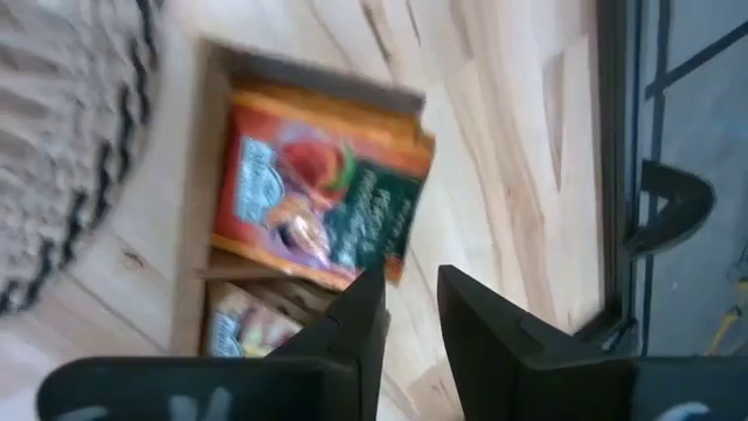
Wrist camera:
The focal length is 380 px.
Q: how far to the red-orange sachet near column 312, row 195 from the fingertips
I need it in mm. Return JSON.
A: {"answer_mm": 49}
